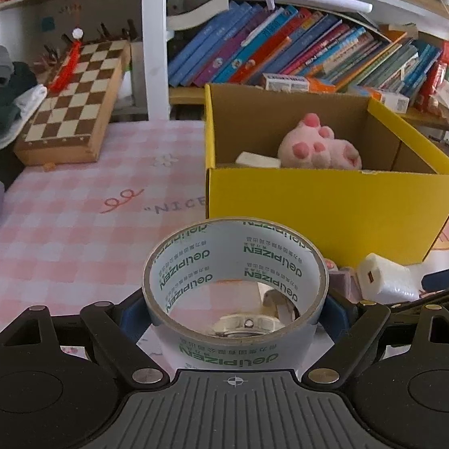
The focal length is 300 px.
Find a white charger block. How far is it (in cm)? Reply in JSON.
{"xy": [386, 281], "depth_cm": 22.2}
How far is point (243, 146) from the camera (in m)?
0.41
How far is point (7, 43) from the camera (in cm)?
47.9
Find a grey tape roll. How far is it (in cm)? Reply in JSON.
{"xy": [246, 249], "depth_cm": 16.0}
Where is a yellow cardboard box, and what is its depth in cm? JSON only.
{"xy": [391, 209], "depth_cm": 22.8}
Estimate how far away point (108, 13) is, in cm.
61.7
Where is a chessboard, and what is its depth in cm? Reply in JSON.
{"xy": [66, 129], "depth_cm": 38.8}
